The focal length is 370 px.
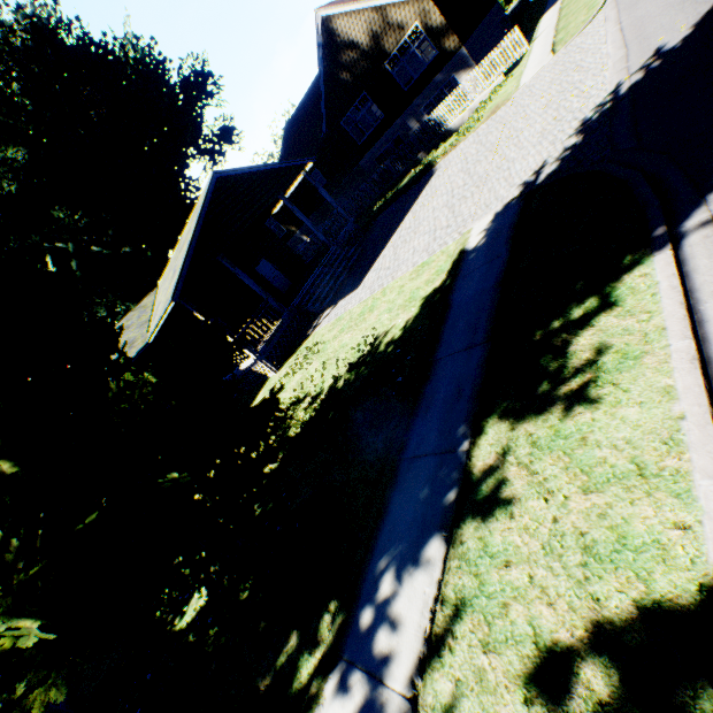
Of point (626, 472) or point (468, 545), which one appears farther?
point (468, 545)

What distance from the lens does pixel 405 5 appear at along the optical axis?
2113 centimetres

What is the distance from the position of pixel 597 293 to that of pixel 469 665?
390 centimetres

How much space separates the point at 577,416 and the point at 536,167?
692cm

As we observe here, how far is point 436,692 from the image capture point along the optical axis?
9.36 ft

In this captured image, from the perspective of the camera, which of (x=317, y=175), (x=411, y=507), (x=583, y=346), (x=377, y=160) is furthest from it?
(x=317, y=175)

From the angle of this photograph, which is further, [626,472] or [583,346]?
[583,346]

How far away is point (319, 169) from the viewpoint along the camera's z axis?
119ft

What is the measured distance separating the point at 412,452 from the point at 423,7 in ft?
88.1

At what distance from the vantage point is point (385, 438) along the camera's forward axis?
19.1 ft

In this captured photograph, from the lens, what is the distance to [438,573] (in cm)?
350

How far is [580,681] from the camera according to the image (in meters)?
2.29

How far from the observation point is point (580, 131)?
7640 millimetres

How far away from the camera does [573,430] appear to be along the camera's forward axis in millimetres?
3389

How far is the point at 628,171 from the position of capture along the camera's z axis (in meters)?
5.33

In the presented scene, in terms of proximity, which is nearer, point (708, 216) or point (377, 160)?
point (708, 216)

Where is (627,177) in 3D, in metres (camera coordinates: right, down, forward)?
(3.89, -2.57, 5.26)

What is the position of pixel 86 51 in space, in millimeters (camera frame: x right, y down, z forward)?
(-18108, -20520, 24487)

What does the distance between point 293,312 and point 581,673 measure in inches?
579

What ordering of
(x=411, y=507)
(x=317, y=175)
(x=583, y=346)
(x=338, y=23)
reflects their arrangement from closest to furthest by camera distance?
(x=583, y=346) < (x=411, y=507) < (x=338, y=23) < (x=317, y=175)

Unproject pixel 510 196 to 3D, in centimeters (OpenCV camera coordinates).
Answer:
(342, -359, 817)

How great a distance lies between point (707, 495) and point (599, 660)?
49.3 inches

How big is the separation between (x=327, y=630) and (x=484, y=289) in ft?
17.6
